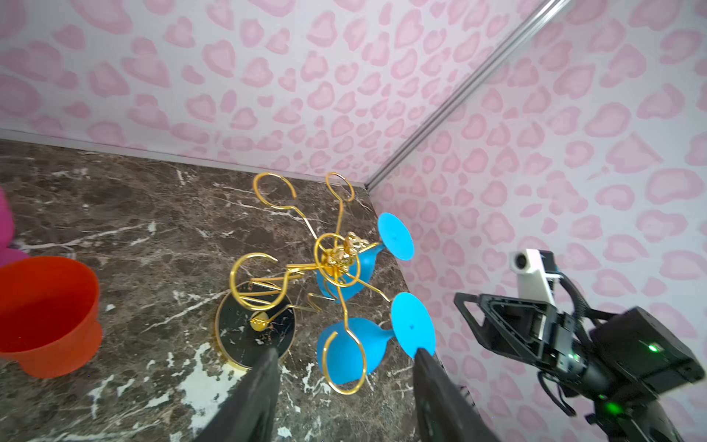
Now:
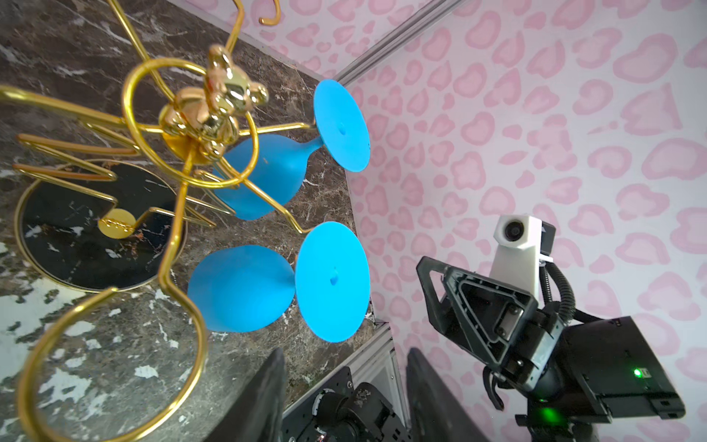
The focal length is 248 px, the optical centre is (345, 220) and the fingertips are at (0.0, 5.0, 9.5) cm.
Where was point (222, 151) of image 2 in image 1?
[347, 268]
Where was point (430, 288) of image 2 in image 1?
[469, 315]
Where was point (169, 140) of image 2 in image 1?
[326, 268]
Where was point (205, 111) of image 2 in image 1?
[343, 254]
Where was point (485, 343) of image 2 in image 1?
[524, 345]
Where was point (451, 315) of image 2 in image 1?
[493, 330]
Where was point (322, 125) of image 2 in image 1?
[383, 238]
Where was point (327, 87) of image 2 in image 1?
[384, 217]
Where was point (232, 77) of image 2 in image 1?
[355, 240]
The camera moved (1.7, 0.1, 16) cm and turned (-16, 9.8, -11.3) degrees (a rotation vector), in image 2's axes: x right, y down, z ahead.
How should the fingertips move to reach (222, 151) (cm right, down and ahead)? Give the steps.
In image 1: (347, 268)
Lens distortion: small
Corrected for the turn = (347, 268) rotated by (16, -9.8, 11.3) degrees = (302, 194)
Shift in x = 302 − 222 = 80 px
Pixels from centre = 302 − 345 = -43 px
Depth = (focal length × move right − pixels from centre × move ahead) / shift = (248 × 1.7 − (-43) × 16) / 80 = (421.6 − (-688)) / 80 = 1109.6 / 80 = 13.9 cm
Right of the camera ≈ -6.9 cm
Down from the camera ≈ -3.6 cm
From the fingertips = (right, down, depth) − fingertips = (-6.9, -3.6, 13.9) − (0.0, 5.0, 9.5) = (-6.9, -8.6, 4.4) cm
Between the fingers? no
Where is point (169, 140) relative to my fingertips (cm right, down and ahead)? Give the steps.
In image 1: (326, 268)
Lens distortion: small
Corrected for the turn = (326, 268) rotated by (16, -9.8, 11.3) degrees = (280, 190)
Shift in x = 280 − 169 = 111 px
Pixels from centre = 280 − 345 = -65 px
Depth = (focal length × move right − pixels from centre × move ahead) / shift = (248 × 1.7 − (-65) × 16) / 111 = (421.6 − (-1040)) / 111 = 1461.6 / 111 = 13.2 cm
Right of the camera ≈ -9.4 cm
Down from the camera ≈ -4.0 cm
From the fingertips = (right, down, depth) − fingertips = (-9.4, -4.0, 13.2) − (0.0, 5.0, 9.5) = (-9.4, -9.0, 3.7) cm
Between the fingers? no
